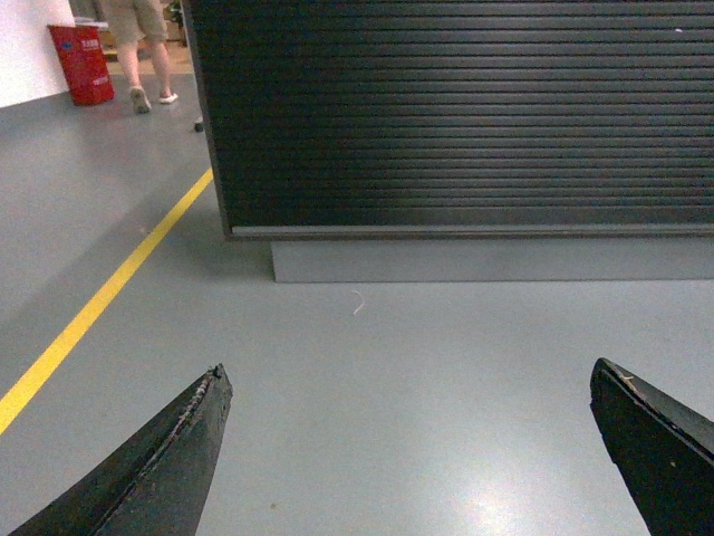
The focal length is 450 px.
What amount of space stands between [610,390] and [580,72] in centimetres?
95.7

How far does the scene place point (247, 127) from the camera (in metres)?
0.929

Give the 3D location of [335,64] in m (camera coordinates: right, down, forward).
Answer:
(-0.064, -0.414, 0.866)

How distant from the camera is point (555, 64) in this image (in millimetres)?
862

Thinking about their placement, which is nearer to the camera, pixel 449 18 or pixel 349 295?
pixel 449 18

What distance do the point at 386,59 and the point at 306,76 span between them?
0.160 metres

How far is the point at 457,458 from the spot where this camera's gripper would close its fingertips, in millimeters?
699

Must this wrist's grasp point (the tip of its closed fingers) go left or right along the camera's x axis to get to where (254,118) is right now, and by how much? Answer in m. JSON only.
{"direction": "left", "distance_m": 0.241}

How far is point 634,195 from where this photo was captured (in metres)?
0.998

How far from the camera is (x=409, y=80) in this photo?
2.892 ft

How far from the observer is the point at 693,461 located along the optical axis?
7.3cm

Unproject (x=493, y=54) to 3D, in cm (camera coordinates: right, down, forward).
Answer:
(24.1, -42.8, 85.3)

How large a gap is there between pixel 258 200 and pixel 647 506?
99.9 centimetres

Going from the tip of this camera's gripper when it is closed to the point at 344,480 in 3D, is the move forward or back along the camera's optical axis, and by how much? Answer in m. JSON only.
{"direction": "forward", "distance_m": 0.593}

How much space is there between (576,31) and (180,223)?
1.237m

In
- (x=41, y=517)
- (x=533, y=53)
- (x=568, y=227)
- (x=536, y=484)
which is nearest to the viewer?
(x=41, y=517)

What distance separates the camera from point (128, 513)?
67mm

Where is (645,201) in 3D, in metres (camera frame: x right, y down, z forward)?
(0.626, -0.171, 1.004)

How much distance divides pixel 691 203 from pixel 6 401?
1.479m

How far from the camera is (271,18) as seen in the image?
0.825m

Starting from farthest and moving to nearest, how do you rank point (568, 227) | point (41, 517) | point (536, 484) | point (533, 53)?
point (568, 227)
point (533, 53)
point (536, 484)
point (41, 517)

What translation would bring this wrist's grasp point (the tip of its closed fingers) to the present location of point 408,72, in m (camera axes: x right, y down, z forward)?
(0.071, -0.424, 0.773)

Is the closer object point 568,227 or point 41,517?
point 41,517

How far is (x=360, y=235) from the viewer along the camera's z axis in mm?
1051

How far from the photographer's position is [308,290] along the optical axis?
1.147 m

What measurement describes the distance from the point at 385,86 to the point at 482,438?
2.247 feet

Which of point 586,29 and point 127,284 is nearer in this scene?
point 586,29
